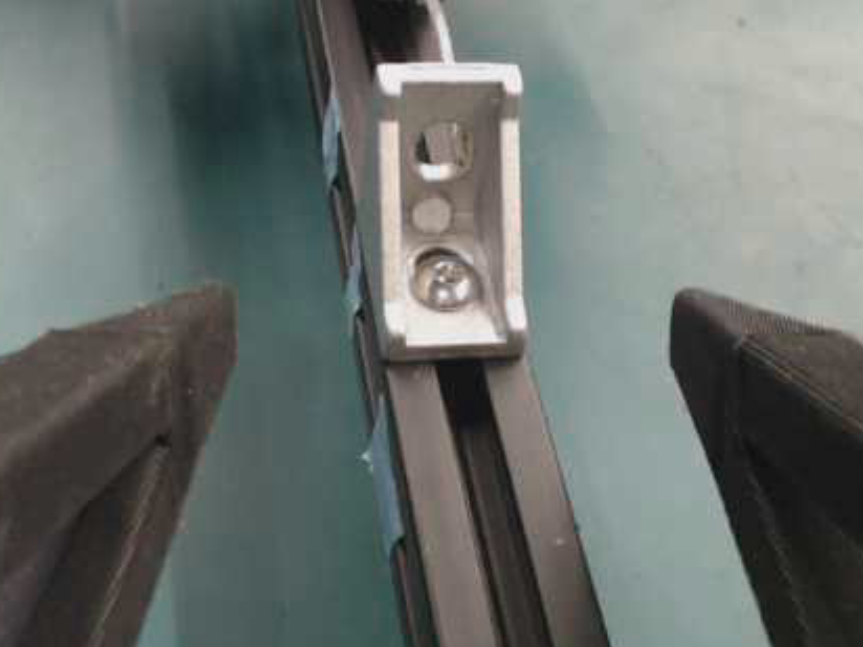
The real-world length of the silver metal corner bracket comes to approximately 3.8 cm.
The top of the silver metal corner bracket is 6.4 cm above the work surface.
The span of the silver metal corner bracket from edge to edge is 2.0 cm.
